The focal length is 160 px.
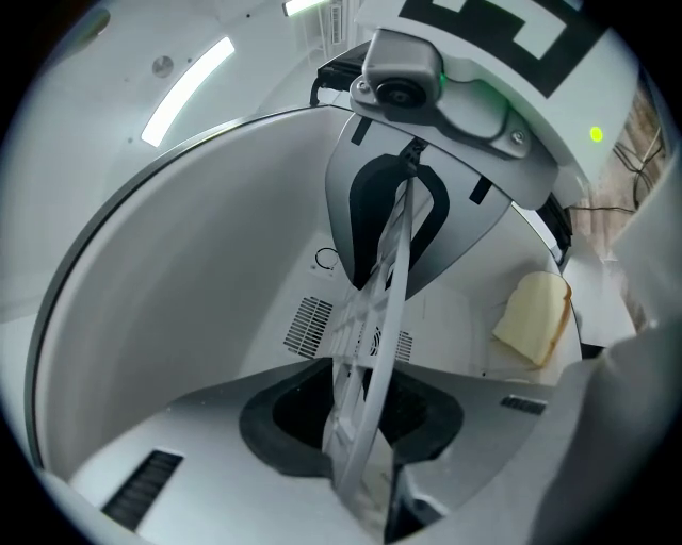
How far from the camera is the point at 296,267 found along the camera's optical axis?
259mm

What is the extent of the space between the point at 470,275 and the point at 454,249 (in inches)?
10.73

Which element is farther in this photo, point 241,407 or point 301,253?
point 301,253

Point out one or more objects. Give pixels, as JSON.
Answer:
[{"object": "white plastic grid shelf", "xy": [367, 318]}]

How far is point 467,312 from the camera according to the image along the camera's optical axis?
0.993 ft

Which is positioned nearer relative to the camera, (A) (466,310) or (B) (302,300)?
(B) (302,300)

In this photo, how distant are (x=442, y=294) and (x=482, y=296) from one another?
0.095m

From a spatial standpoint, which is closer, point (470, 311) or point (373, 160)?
point (373, 160)

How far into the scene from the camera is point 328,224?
29.0 cm

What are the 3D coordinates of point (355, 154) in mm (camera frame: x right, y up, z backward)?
(7, 68, -80)

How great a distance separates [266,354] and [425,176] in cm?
24.6

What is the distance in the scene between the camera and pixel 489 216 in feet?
0.198

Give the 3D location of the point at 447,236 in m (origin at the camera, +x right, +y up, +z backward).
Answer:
(0.055, 0.020, -0.076)

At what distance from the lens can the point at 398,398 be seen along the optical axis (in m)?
0.060

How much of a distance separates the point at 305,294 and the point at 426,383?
213mm

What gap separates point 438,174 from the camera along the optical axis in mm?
66

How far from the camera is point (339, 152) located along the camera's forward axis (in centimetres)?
8.3

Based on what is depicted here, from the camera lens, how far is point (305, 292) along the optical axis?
24.6cm
